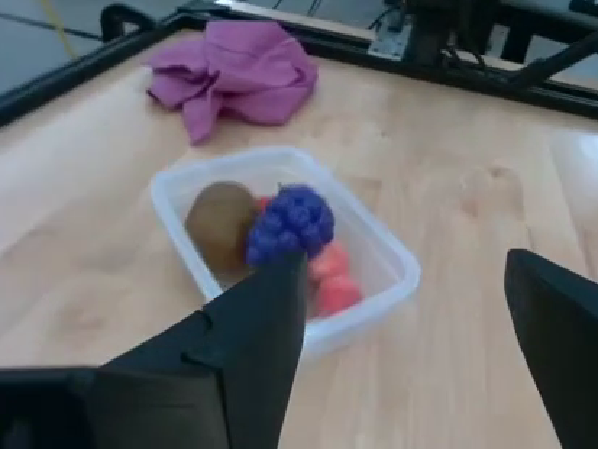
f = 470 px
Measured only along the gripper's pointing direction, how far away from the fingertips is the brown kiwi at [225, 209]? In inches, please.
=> The brown kiwi at [225, 209] lies ahead of the gripper tips, along the gripper axis, by 7.6 inches.
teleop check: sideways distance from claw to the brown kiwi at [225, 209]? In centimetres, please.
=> The left/right gap between the gripper fingers and the brown kiwi at [225, 209] measures 10.6 centimetres to the left.
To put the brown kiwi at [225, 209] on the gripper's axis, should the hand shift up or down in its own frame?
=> To aim directly at the brown kiwi at [225, 209], the end effector must shift, in its own frame, down.
